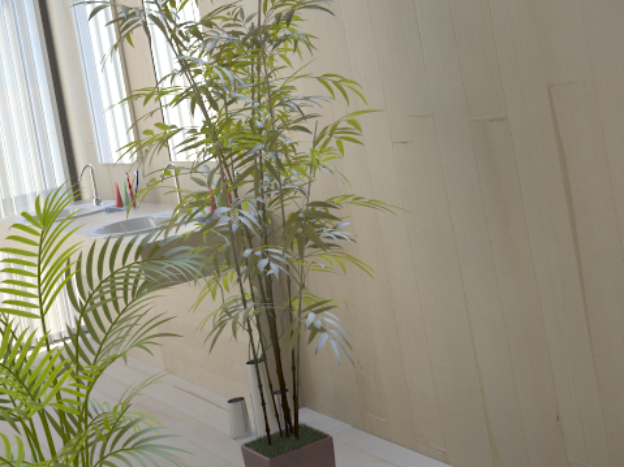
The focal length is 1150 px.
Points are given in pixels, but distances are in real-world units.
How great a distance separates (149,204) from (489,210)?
2807 millimetres

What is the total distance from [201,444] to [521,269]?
177cm

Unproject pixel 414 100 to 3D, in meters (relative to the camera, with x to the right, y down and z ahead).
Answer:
(0.31, -0.40, 3.44)

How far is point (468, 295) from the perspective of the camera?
3433 mm

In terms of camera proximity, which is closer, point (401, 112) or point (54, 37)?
point (401, 112)

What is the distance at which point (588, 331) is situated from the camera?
2967 mm

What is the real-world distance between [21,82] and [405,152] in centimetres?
362

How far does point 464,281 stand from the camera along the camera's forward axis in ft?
11.3

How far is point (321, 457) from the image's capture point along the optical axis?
3.40 metres

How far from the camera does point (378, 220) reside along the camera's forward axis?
12.5ft

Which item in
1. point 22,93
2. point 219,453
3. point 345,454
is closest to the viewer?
point 345,454

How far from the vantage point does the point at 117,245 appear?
317 cm

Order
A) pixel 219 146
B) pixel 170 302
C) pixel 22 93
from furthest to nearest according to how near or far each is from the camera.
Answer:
pixel 22 93 → pixel 170 302 → pixel 219 146

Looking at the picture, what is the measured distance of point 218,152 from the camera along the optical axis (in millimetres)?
3173

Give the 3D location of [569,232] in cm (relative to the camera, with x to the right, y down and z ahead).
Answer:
(66, 0, 293)

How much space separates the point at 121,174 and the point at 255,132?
9.49 feet

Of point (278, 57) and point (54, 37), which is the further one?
point (54, 37)

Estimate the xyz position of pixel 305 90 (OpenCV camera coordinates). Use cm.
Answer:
(-2, -50, 407)

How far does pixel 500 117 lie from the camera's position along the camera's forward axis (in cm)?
308

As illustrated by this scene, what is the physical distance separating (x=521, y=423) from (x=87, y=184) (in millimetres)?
3915

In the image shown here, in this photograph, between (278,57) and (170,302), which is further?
(170,302)

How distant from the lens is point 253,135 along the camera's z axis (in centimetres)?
335

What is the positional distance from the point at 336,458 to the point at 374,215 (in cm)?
84
